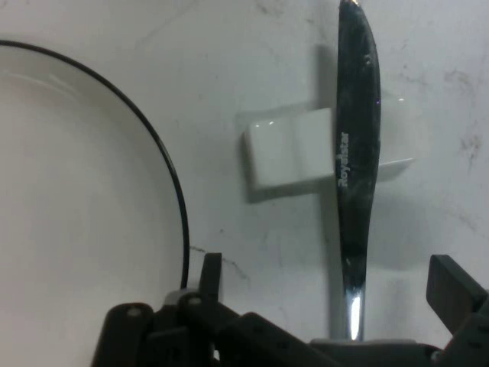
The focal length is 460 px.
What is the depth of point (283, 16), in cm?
22.4
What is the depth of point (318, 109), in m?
0.205
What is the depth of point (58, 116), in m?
0.219
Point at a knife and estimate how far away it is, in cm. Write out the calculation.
Pixel: (357, 147)
Endpoints: (335, 170), (377, 170)
Size in pixels = 377 - 335 = 42 px
Actual size ~ 1.7 cm
Depth = focal length * actual size / size in pixels = 460 * 1.7 / 42 = 18.6 cm
